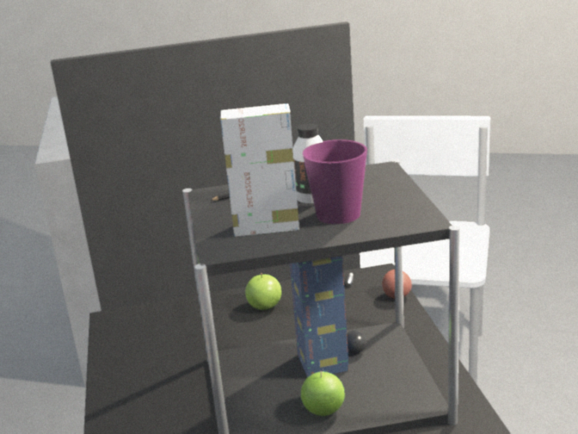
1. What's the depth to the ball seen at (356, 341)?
1.37 meters
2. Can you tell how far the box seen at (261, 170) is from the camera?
1.08 meters
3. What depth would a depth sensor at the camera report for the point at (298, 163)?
1.18 meters
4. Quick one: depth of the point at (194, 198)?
1.26 meters
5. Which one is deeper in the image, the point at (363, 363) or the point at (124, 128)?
the point at (124, 128)
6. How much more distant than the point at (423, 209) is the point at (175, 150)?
0.67 meters
